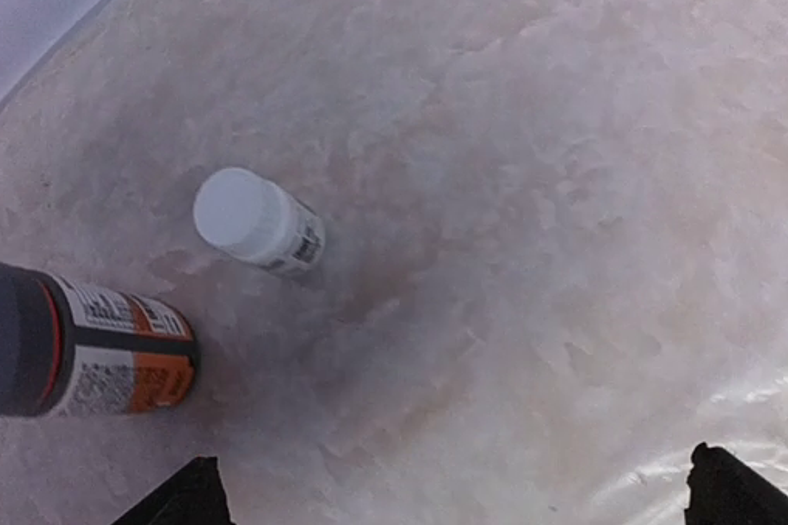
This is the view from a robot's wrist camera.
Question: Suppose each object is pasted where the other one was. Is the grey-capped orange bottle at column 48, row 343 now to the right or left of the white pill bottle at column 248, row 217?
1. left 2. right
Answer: 2

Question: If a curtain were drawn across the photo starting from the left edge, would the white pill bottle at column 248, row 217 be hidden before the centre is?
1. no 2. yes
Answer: 2

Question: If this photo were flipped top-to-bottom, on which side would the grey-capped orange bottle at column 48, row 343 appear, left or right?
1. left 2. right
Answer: 1

